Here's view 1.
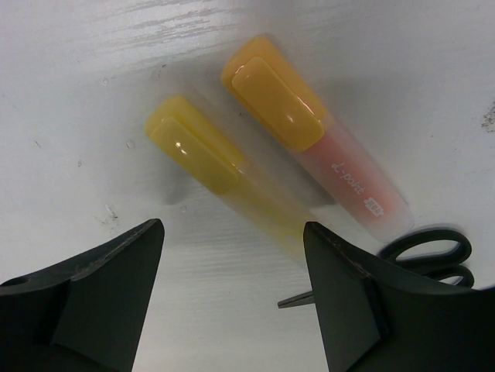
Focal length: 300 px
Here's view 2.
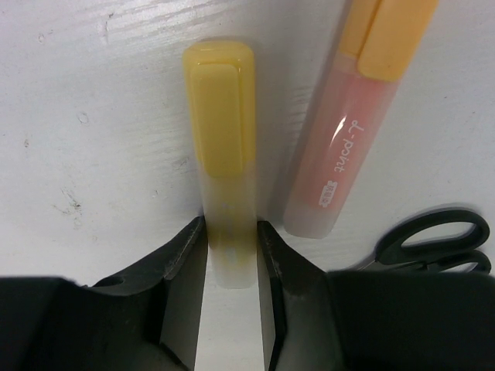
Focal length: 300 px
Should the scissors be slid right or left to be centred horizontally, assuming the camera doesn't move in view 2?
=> left
